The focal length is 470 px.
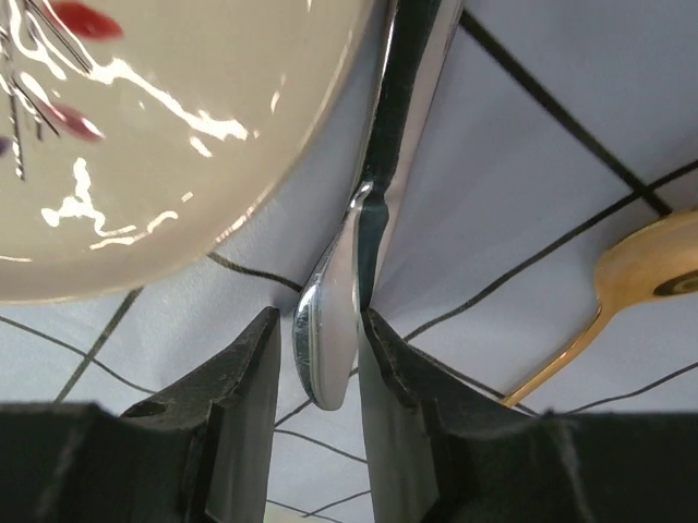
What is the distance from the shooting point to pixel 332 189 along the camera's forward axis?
0.381 feet

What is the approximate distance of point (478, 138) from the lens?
106 millimetres

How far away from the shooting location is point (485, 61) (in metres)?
0.094

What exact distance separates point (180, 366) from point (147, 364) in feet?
0.042

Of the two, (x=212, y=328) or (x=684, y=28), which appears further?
(x=212, y=328)

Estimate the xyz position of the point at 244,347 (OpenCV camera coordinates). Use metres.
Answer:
(-0.023, 0.019, 0.104)

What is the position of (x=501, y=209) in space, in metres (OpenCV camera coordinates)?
(0.038, -0.013, 0.120)

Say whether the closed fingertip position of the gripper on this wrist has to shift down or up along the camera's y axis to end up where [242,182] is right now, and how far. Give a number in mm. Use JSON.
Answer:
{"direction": "up", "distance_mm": 34}

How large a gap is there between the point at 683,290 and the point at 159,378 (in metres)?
0.174

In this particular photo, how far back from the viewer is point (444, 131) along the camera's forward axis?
105 mm

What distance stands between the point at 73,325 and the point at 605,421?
17.2 cm

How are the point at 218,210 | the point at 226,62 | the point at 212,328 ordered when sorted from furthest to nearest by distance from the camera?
the point at 212,328, the point at 218,210, the point at 226,62

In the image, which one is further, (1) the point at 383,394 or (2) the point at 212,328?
(2) the point at 212,328

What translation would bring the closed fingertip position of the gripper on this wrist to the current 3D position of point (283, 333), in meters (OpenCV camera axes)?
(-0.013, 0.008, 0.010)

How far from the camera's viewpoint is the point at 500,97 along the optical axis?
9.9 cm

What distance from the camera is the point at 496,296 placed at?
0.143 metres

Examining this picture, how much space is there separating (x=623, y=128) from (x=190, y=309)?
0.129 metres

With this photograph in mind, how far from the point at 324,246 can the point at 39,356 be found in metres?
0.129

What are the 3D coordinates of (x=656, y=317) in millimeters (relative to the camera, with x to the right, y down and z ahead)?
(94, 17, 148)

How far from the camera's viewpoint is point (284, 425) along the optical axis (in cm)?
20.7

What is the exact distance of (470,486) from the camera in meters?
0.050

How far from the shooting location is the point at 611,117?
0.335 feet

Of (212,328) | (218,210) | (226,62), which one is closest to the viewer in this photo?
(226,62)

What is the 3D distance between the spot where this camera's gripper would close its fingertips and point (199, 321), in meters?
0.042

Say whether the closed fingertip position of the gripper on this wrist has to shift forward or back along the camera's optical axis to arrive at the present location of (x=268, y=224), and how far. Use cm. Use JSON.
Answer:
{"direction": "back", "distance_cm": 2.4}

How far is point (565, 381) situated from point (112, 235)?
0.159 metres
